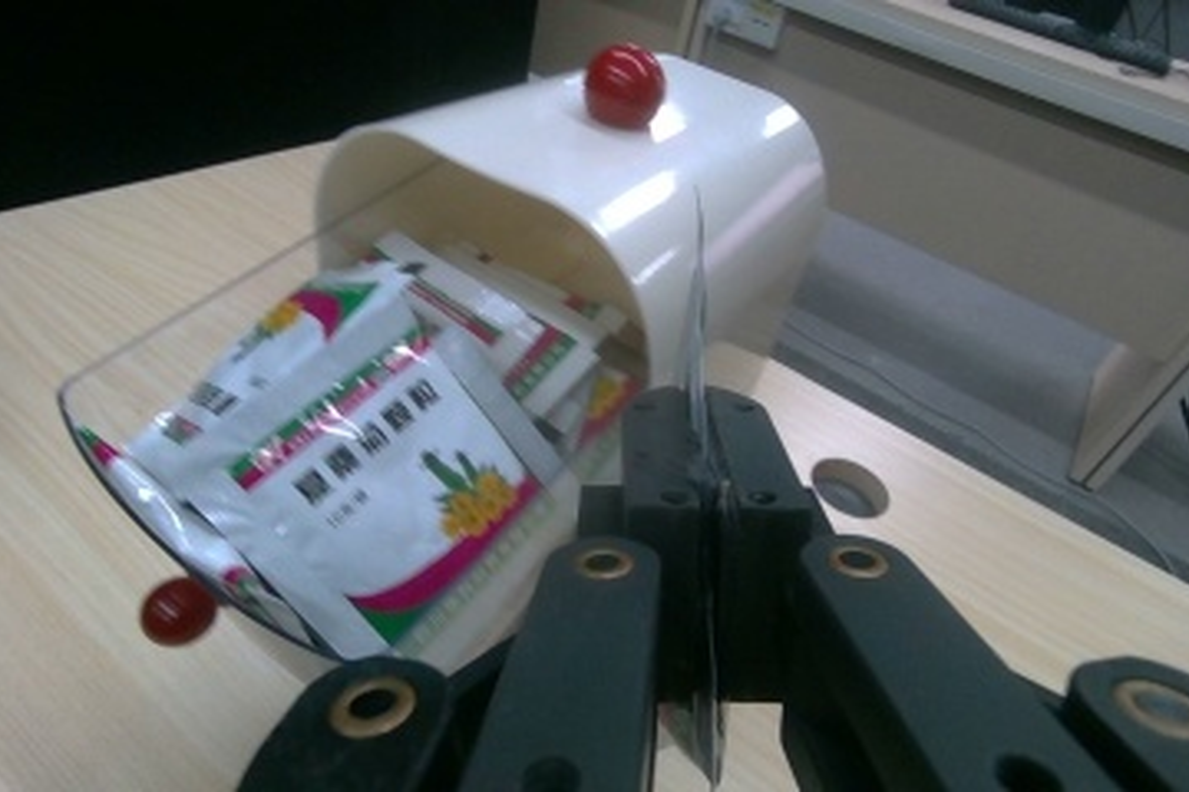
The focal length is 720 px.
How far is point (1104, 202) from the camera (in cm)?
126.4
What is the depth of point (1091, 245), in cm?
130.4
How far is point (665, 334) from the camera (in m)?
0.189
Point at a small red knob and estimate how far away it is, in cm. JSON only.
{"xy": [180, 605], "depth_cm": 17.6}
